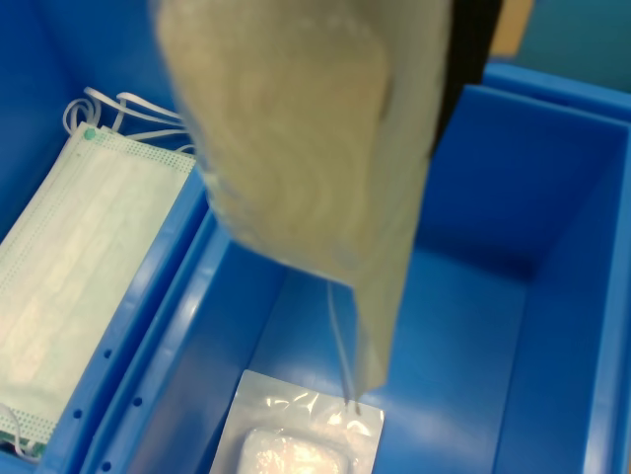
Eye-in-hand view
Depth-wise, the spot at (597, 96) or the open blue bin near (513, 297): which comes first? the spot at (597, 96)
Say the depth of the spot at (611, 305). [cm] ~21.0 centimetres
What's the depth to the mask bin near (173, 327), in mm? ~203 millimetres
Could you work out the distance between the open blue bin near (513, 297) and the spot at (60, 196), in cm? ~25.9 centimetres
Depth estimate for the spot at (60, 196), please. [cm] ~34.5 centimetres
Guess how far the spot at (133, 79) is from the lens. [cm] ~34.5 centimetres
